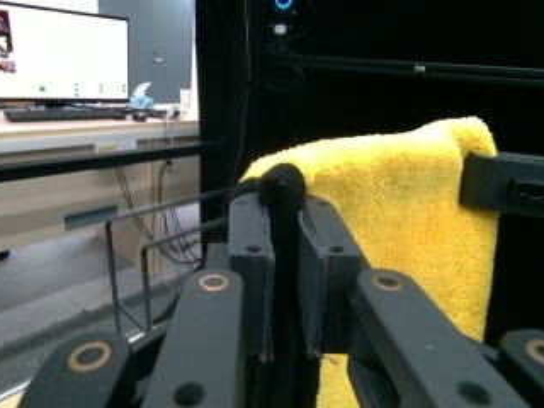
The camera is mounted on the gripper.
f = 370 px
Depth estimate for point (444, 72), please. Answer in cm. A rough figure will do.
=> It's 99 cm away.
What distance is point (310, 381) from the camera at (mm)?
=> Maybe 99 mm.
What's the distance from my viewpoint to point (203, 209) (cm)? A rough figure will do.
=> About 155 cm from the camera.
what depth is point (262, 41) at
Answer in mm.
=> Point (262, 41) sits about 1331 mm away.
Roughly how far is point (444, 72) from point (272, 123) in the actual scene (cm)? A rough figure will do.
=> I'd say 64 cm.
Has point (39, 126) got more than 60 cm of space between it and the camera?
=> Yes
